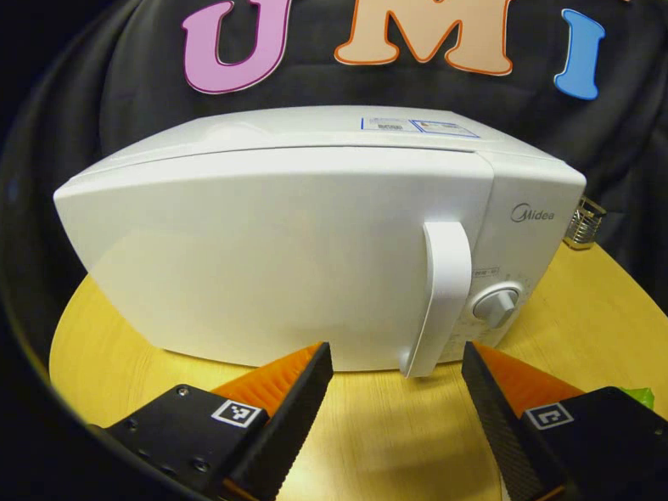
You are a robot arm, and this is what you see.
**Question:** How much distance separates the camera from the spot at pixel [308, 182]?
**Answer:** 4.9 inches

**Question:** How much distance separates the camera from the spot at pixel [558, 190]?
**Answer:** 4.4 inches

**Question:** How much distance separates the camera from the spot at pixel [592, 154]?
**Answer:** 16.1 inches

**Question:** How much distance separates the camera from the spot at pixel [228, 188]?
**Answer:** 5.1 inches

